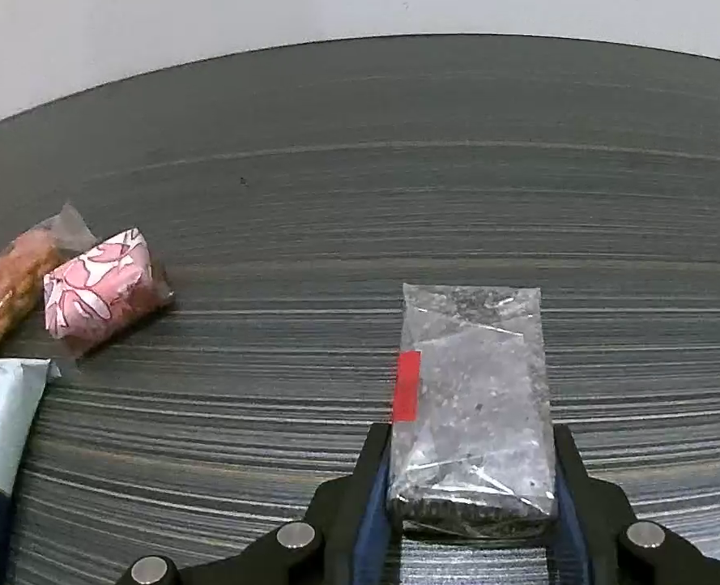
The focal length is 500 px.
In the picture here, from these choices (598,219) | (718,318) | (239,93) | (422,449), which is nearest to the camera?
(422,449)

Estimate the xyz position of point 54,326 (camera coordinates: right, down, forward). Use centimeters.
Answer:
(-11.0, 1.0, 15.3)

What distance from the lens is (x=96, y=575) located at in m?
0.116

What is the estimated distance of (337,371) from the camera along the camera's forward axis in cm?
15.0

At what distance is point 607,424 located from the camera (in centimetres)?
12.2

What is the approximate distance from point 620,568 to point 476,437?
0.041 metres

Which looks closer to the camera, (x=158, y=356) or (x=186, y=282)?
(x=158, y=356)

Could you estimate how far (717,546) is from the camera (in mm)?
92

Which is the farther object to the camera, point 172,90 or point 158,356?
point 172,90

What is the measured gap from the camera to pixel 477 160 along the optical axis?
211 mm

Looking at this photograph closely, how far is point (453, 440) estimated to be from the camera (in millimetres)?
99

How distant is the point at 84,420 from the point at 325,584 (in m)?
0.123

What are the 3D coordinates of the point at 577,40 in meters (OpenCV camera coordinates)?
(0.146, -0.184, 0.300)

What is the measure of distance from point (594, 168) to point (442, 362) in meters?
0.139

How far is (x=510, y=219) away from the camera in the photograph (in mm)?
182

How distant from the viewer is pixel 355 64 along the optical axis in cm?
29.9

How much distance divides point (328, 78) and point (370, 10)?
7.8 centimetres

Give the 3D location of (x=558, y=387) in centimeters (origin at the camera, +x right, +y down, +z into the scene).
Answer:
(5.6, 2.7, 13.3)

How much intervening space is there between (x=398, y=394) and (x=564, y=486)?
41 mm

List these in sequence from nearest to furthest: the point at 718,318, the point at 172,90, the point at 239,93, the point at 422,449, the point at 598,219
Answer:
1. the point at 422,449
2. the point at 718,318
3. the point at 598,219
4. the point at 239,93
5. the point at 172,90

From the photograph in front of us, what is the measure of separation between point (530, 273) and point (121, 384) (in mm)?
148

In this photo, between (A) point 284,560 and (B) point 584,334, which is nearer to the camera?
(A) point 284,560

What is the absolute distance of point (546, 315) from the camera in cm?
15.0
